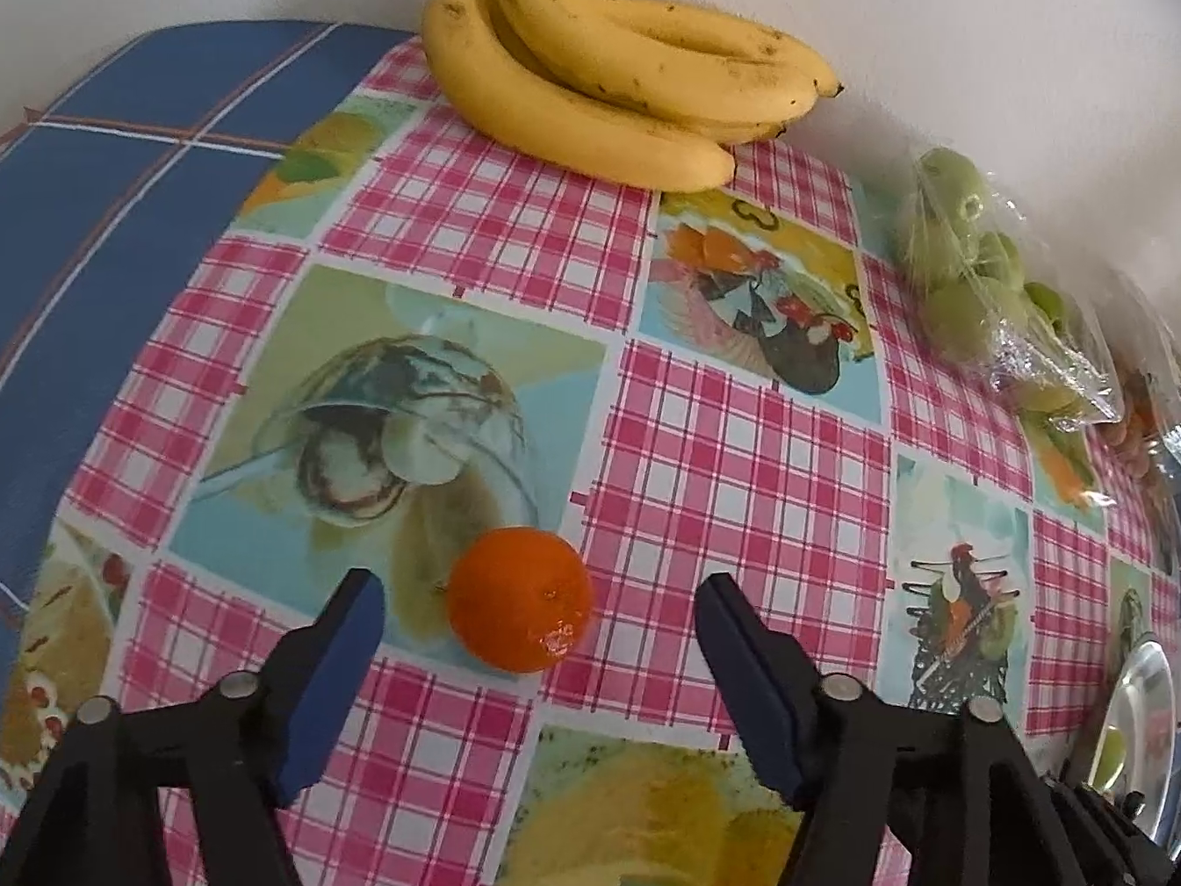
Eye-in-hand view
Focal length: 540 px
**Planning a pinch grasp on the orange at <517, 589>: how wide is it, in cm? Answer in JSON.**
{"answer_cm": 3.6}

**What is the distance between the camera and the orange at <517, 589>, in cm? Answer in JSON.**
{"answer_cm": 12.4}

